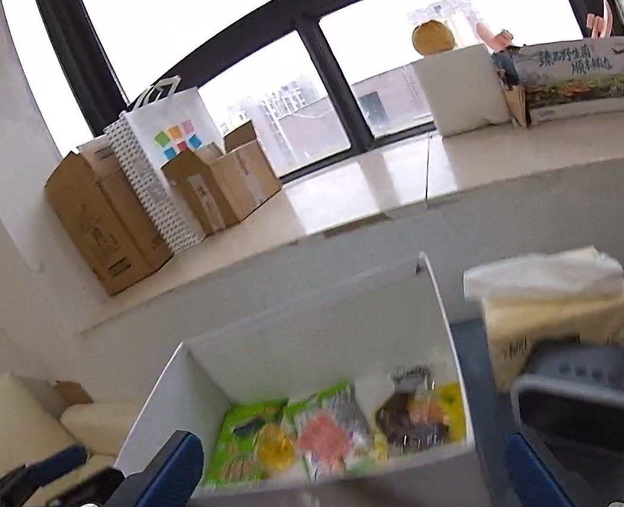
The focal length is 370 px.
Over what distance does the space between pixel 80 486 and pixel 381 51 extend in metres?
1.013

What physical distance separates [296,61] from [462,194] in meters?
0.734

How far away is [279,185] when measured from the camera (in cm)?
98.1

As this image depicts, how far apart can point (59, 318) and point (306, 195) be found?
0.733m

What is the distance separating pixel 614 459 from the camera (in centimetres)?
16.0

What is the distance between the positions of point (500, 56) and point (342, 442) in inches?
27.95

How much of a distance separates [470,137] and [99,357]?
101.8cm

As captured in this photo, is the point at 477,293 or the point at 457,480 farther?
the point at 477,293

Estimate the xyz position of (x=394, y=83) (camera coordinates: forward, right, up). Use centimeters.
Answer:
(88.1, 20.3, 46.0)

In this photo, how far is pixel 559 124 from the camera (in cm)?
51.4

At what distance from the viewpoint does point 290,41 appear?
2.935ft

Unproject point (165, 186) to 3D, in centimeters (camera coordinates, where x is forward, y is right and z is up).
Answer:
(84.1, -35.8, 17.6)

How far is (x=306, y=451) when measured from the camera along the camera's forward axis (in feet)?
0.971

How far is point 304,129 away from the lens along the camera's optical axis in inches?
39.93

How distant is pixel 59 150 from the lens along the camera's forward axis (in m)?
0.905

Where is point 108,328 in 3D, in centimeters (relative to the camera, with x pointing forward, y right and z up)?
(74.9, -48.2, -15.1)

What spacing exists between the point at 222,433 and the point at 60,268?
76.9 cm

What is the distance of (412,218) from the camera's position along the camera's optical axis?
1.407 ft

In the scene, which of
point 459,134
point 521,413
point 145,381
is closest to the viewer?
point 521,413

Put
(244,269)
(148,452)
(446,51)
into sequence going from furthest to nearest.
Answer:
(446,51) > (244,269) > (148,452)

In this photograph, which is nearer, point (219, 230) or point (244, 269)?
point (244, 269)

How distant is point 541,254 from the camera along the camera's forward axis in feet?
1.259

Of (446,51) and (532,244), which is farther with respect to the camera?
(446,51)
